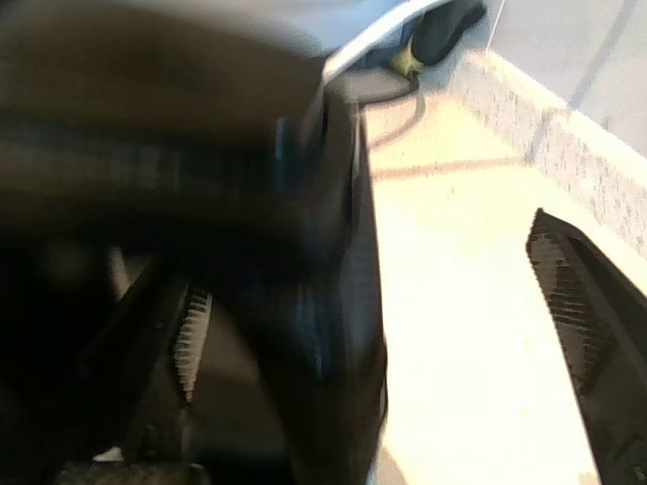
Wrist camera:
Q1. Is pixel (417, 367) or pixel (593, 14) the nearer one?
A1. pixel (417, 367)

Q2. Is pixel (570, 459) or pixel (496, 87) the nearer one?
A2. pixel (570, 459)

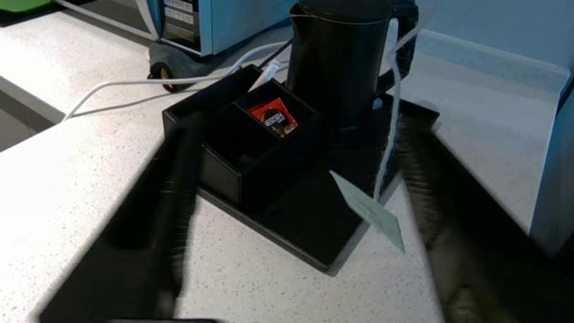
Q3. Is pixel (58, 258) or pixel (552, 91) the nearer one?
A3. pixel (58, 258)

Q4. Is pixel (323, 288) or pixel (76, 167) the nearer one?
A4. pixel (323, 288)

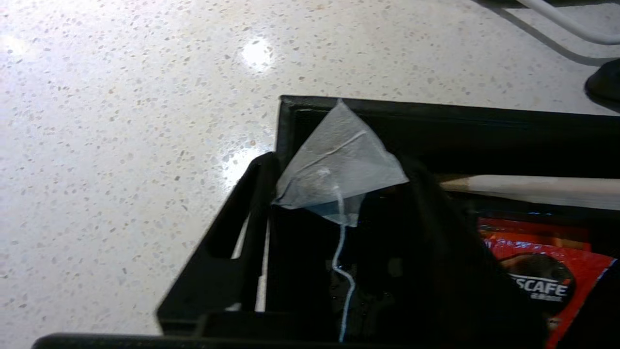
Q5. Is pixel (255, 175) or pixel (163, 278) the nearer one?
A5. pixel (255, 175)

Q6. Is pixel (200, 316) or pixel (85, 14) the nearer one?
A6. pixel (200, 316)

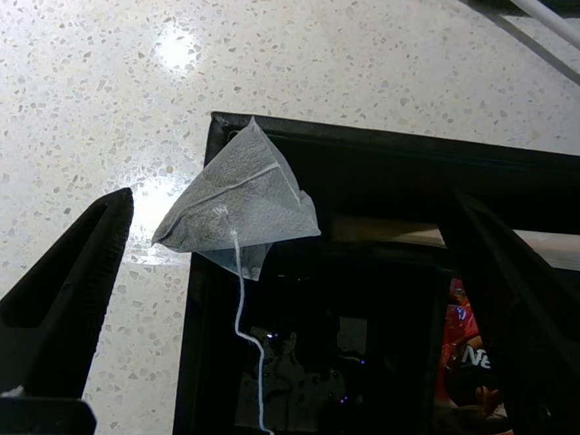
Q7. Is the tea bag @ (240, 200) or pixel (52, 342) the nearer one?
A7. pixel (52, 342)

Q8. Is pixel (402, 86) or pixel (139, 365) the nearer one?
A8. pixel (139, 365)

